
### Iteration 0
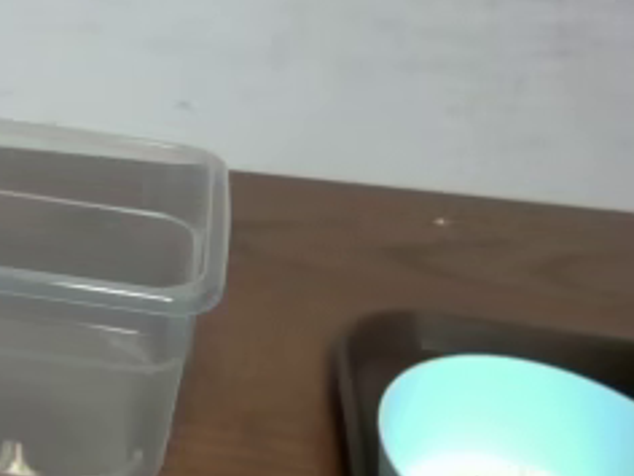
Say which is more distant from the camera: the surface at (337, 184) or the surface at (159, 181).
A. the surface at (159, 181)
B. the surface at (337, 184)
B. the surface at (337, 184)
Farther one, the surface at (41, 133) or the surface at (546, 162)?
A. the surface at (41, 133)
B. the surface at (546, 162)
B. the surface at (546, 162)
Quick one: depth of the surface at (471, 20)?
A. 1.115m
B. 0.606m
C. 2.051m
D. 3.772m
B. 0.606m
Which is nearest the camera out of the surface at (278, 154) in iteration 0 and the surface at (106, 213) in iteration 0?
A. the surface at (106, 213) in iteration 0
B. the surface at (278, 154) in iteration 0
A. the surface at (106, 213) in iteration 0

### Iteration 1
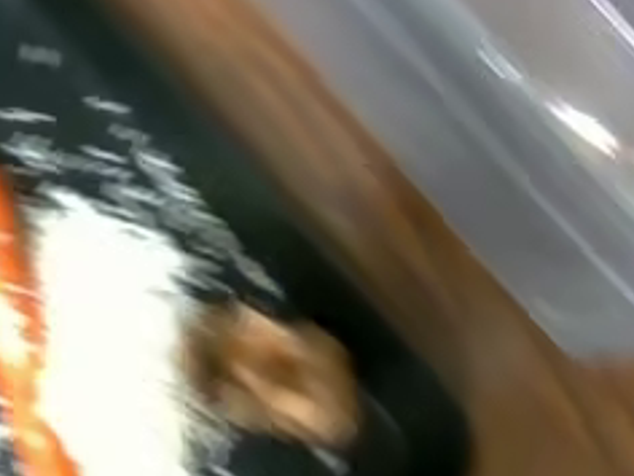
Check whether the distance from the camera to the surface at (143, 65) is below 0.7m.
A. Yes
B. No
A. Yes

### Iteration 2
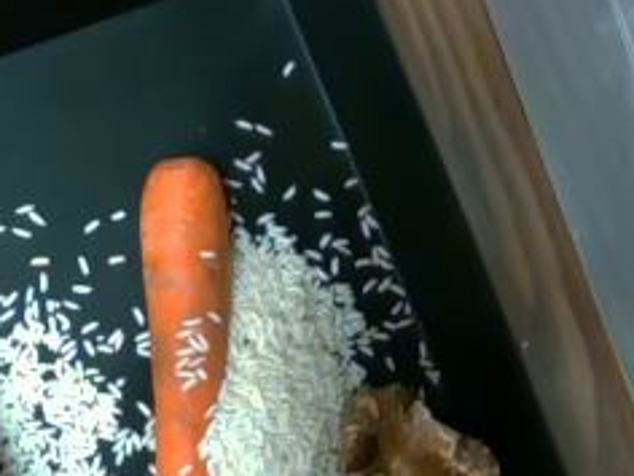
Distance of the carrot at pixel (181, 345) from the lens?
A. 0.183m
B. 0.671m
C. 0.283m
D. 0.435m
C. 0.283m
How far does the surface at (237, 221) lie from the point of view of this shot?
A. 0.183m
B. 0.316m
B. 0.316m
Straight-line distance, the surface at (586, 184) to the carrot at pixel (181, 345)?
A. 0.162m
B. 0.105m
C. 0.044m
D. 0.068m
A. 0.162m
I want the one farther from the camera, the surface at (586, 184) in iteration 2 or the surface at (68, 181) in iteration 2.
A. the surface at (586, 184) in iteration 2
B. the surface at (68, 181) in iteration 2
A. the surface at (586, 184) in iteration 2
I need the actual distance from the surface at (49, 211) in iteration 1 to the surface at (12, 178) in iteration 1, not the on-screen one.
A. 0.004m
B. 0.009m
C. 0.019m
C. 0.019m
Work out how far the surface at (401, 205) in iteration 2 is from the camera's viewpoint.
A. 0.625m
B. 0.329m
B. 0.329m
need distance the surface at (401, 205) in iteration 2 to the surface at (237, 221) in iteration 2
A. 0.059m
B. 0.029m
A. 0.059m
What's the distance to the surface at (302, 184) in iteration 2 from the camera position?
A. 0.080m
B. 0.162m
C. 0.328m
C. 0.328m
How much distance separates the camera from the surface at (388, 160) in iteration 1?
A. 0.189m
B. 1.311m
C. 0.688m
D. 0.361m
D. 0.361m
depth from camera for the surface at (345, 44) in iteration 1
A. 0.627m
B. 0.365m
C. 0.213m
B. 0.365m
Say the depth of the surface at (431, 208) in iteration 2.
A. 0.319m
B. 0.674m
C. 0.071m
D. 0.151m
A. 0.319m
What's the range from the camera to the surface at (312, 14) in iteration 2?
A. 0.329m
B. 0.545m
A. 0.329m
